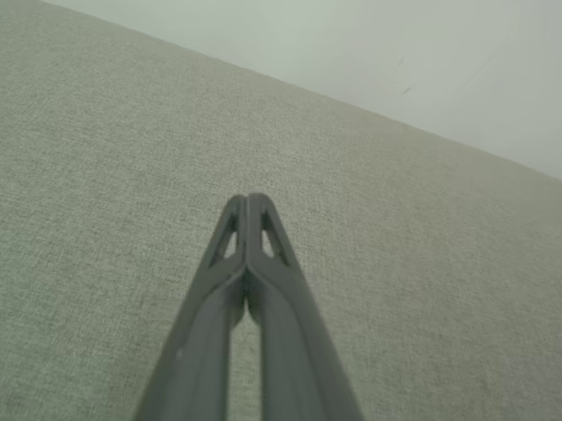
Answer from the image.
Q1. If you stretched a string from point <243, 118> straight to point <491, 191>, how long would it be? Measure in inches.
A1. 9.5

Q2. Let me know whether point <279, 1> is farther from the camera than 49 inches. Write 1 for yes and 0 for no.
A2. 0

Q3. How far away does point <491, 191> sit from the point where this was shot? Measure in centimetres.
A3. 37.7

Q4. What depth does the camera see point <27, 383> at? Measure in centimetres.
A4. 13.0

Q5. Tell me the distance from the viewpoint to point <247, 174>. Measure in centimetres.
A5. 25.0

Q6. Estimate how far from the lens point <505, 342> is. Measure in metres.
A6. 0.232

